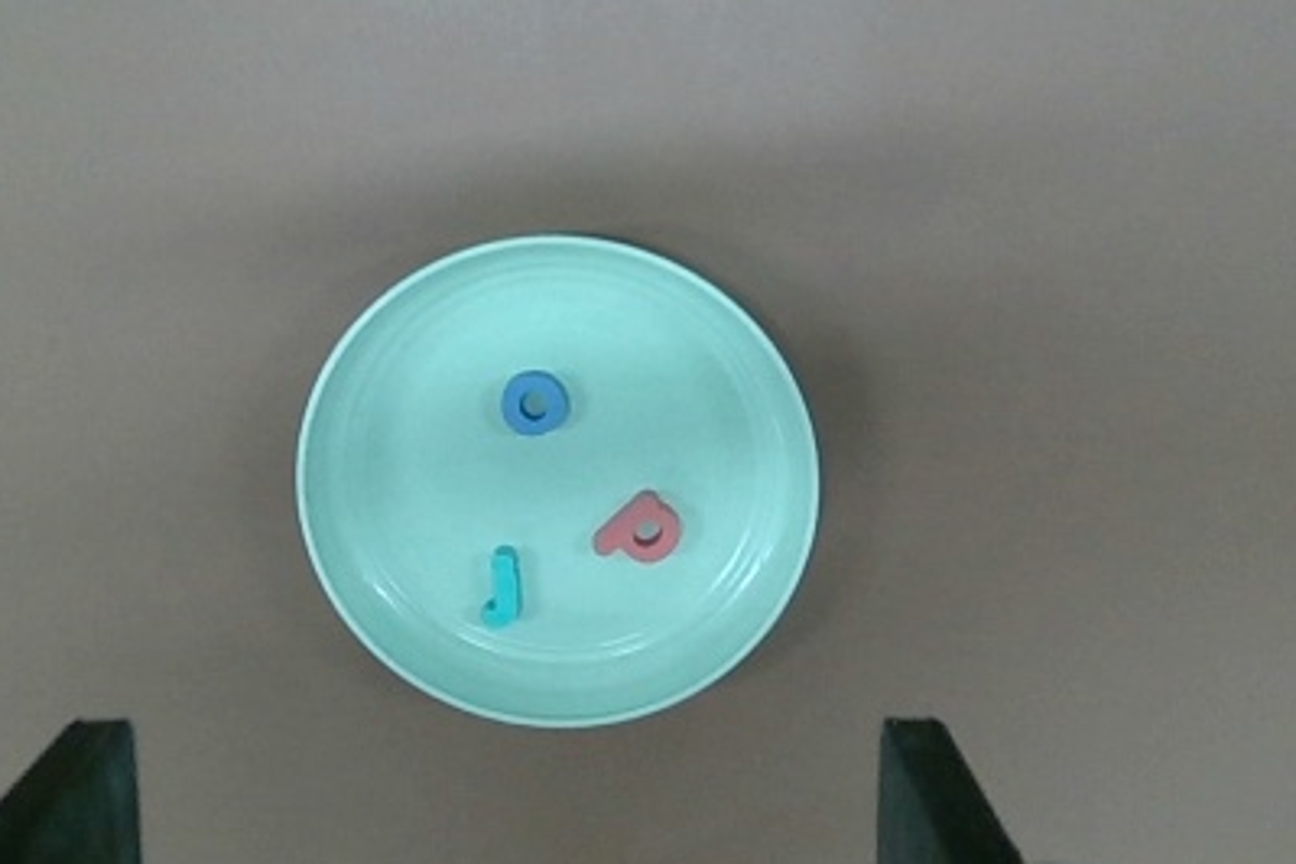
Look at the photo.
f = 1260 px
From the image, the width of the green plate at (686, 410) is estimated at 0.195 metres.
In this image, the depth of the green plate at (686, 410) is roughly 0.485 metres.
